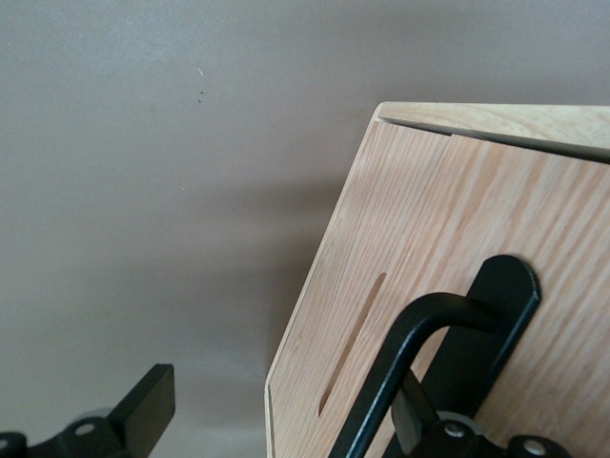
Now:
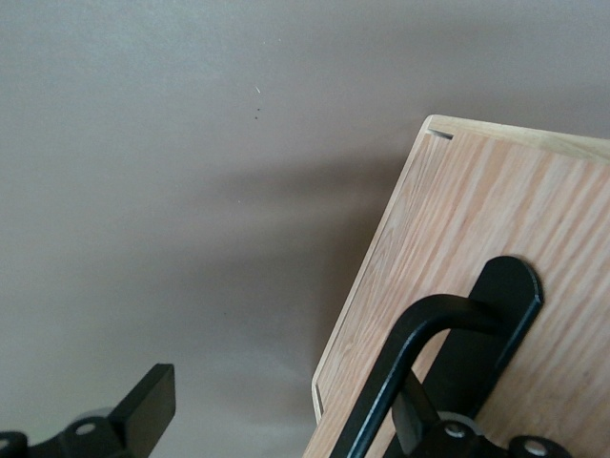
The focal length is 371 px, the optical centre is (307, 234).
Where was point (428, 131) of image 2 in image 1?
[377, 118]
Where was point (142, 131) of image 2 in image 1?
[79, 111]
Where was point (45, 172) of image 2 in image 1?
out of view
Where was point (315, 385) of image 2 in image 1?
[268, 385]
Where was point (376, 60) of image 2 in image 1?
[323, 45]
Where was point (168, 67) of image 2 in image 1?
[104, 44]
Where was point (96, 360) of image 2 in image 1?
[33, 355]
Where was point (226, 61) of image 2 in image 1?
[166, 41]
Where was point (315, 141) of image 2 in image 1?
[263, 127]
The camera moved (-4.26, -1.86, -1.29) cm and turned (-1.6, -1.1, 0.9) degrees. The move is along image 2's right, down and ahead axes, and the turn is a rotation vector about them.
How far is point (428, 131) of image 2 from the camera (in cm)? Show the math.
In image 1: (377, 118)
Lens distortion: small
With the camera's turn undone = (377, 118) rotated by (1.6, 1.1, -0.9) degrees = (383, 105)
Parallax in x = 383 - 428 = -45 px
Pixels from centre = 383 - 307 = 76 px
Depth = (focal length * move right - pixels from centre * move ahead) / parallax = (371 * (-4.26) - 76 * (-1.29)) / (-45) = (-1580.46 - (-98.04)) / (-45) = -1482.42 / (-45) = 32.9 cm
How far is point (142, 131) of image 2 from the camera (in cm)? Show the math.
In image 1: (79, 111)
Lens distortion: small
With the camera's turn undone = (79, 111) rotated by (1.6, 1.1, -0.9) degrees = (85, 104)
Parallax in x = 85 - 142 = -57 px
Pixels from centre = 85 - 307 = -222 px
Depth = (focal length * move right - pixels from centre * move ahead) / parallax = (371 * (-4.26) - (-222) * (-1.29)) / (-57) = (-1580.46 - 286.38) / (-57) = -1866.84 / (-57) = 32.8 cm
